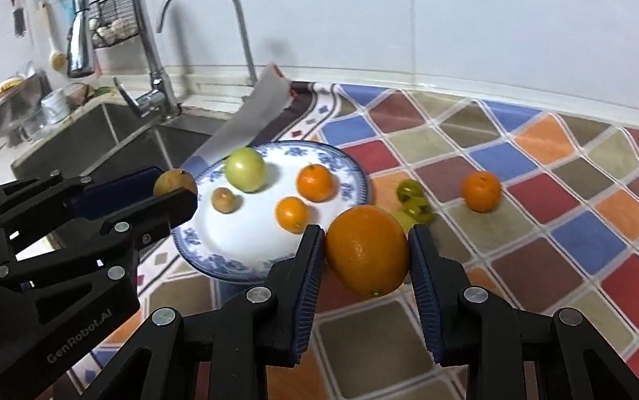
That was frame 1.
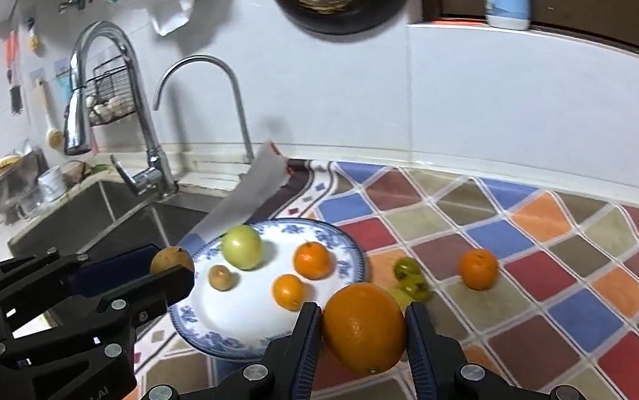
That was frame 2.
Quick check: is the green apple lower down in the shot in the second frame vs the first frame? yes
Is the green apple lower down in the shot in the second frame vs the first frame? yes
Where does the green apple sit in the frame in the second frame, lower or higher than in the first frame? lower
